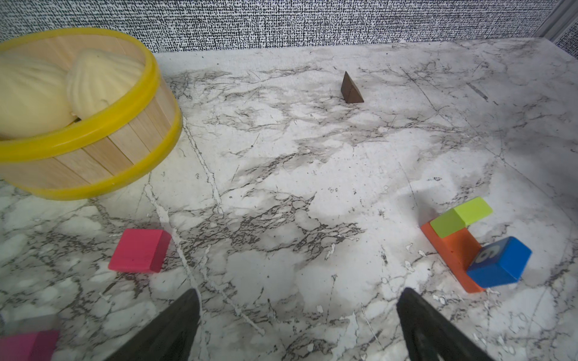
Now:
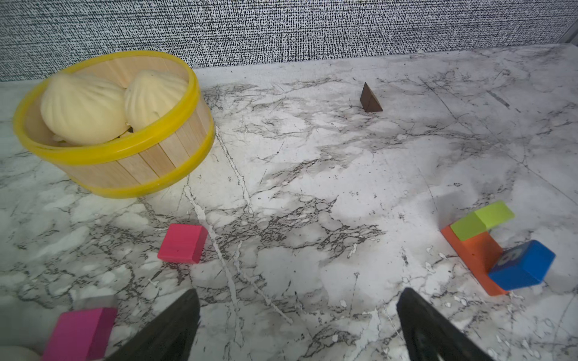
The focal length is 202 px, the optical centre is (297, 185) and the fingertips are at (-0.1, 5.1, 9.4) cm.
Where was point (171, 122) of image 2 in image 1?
[122, 111]
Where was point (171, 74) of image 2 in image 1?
[124, 56]
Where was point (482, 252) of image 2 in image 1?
[461, 248]
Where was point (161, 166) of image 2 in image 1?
[115, 163]
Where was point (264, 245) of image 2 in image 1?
[235, 248]
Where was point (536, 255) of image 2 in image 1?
[514, 252]
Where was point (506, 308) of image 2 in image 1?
[483, 304]
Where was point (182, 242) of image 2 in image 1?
[138, 250]
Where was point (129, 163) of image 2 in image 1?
[72, 160]
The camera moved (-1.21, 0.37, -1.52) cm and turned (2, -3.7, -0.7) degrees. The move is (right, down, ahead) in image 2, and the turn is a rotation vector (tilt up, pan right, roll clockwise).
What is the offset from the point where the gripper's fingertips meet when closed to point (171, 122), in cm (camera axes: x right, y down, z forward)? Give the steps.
Same point in image 1: (122, 111)
Lens distortion: small
Without the rotation = (122, 111) rotated by (-2, 3.7, 0.7) degrees = (146, 120)
Parallax in x = 146 - 171 = -25 px
Pixels from centre = 146 - 297 = -151 px
Depth = (focal length * move right - pixels from centre * move ahead) / parallax = (202 * (-1.21) - (-151) * (-1.52)) / (-25) = (-244.42 - 229.52) / (-25) = -473.94 / (-25) = 19.0 cm
Right of the camera ≈ -11.9 cm
Down from the camera ≈ -5.5 cm
Offset = (right, down, depth) - fingertips = (-11.9, -5.5, 19.0) - (-0.1, 5.1, 9.4) = (-11.8, -10.6, 9.6) cm
If I closed now, would that point be between the fingertips? no
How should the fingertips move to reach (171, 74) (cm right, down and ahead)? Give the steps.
Same point in image 1: (124, 56)
Lens distortion: small
Without the rotation = (124, 56) rotated by (-2, 3.7, 0.7) degrees = (150, 70)
Parallax in x = 150 - 171 = -21 px
Pixels from centre = 150 - 297 = -147 px
Depth = (focal length * move right - pixels from centre * move ahead) / parallax = (202 * (-1.21) - (-147) * (-1.52)) / (-21) = (-244.42 - 223.44) / (-21) = -467.86 / (-21) = 22.3 cm
Right of the camera ≈ -14.0 cm
Down from the camera ≈ -11.5 cm
Offset = (right, down, depth) - fingertips = (-14.0, -11.5, 22.3) - (-0.1, 5.1, 9.4) = (-13.9, -16.6, 12.9) cm
If I closed now, would that point be between the fingertips? no
